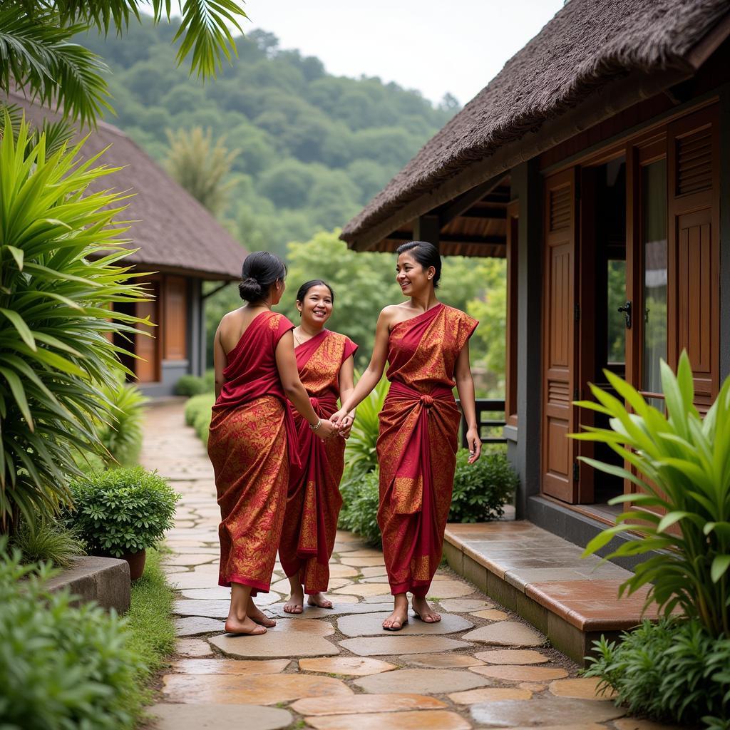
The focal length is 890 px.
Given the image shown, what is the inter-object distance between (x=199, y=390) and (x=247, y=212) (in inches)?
907

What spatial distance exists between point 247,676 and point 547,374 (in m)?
3.51

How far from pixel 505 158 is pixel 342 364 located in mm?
1597

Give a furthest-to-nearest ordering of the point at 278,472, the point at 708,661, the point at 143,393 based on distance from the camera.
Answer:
the point at 143,393
the point at 278,472
the point at 708,661

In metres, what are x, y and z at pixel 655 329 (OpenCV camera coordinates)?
(1.68, -0.20, 5.14)

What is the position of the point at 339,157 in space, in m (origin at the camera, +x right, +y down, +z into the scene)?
(-1.49, -12.22, 52.53)

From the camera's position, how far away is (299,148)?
5212cm

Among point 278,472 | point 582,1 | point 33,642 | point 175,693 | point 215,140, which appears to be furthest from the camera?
point 215,140

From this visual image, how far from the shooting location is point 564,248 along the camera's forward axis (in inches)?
245

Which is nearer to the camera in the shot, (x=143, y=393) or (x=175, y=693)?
(x=175, y=693)

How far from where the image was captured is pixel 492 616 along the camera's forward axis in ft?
15.6

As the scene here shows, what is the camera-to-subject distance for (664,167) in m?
5.08

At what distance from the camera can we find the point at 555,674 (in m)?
3.78

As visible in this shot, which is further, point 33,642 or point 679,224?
point 679,224

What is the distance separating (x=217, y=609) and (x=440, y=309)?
6.68 ft

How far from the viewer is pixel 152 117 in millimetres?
46594

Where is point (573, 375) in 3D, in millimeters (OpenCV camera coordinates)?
(1411, 70, 6023)

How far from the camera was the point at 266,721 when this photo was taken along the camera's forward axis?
3182 mm

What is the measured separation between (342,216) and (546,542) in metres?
42.9

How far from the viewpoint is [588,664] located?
149 inches

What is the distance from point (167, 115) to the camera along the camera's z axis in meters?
47.4

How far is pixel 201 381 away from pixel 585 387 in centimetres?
1607
